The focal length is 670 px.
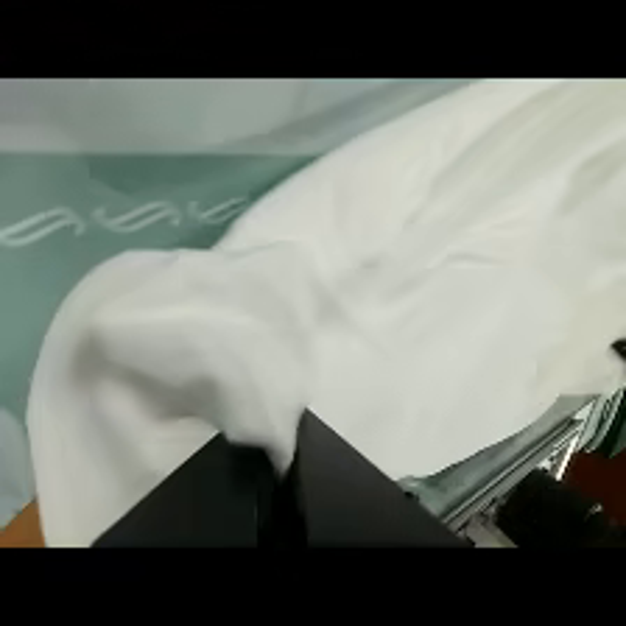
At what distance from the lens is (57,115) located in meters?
0.172

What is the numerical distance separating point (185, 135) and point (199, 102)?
11mm

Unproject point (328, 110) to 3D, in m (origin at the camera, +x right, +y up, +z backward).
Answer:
(0.013, 0.078, -0.245)

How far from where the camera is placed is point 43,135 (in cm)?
17.2

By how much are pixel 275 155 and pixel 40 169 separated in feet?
0.287

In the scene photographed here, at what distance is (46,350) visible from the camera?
0.202 m

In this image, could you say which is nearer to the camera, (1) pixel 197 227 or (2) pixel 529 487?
(1) pixel 197 227

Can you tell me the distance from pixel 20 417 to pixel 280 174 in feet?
0.397

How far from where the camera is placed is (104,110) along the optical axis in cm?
18.1

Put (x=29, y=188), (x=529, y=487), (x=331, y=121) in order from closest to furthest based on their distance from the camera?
(x=29, y=188), (x=331, y=121), (x=529, y=487)

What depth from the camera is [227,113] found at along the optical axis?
0.212m

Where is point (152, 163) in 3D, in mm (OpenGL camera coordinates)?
(-42, 48, -201)

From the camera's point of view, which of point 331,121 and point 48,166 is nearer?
point 48,166

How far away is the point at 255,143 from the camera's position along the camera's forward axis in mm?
228

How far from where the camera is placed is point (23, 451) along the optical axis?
0.704ft

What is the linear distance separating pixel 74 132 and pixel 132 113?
18mm

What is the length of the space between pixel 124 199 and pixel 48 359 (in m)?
0.053

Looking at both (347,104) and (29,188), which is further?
(347,104)

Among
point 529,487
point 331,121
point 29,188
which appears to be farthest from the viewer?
point 529,487

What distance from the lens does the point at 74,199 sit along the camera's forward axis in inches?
7.42

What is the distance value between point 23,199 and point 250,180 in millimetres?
81

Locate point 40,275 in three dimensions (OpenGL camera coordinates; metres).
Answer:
(-0.072, 0.014, -0.192)

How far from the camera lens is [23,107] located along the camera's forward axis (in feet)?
0.542
